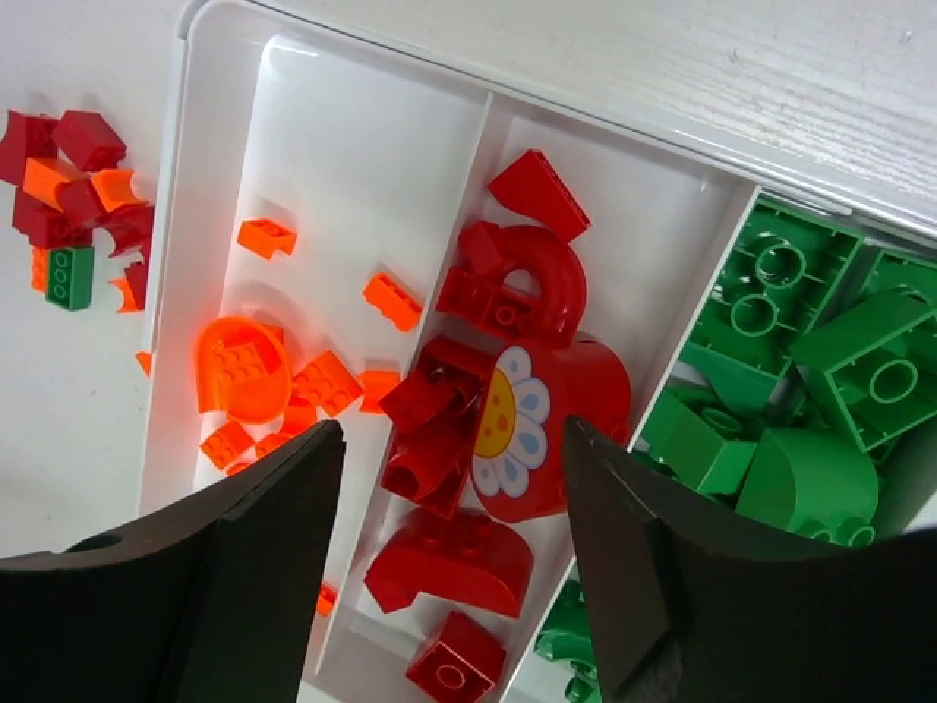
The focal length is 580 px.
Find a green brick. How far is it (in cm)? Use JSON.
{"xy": [69, 264], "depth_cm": 26.8}
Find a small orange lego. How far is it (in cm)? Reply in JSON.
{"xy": [261, 235], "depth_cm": 22.4}
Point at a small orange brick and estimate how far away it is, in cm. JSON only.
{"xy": [372, 380], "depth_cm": 24.0}
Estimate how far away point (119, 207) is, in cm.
24.4
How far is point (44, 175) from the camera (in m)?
0.249
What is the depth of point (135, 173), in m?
0.254
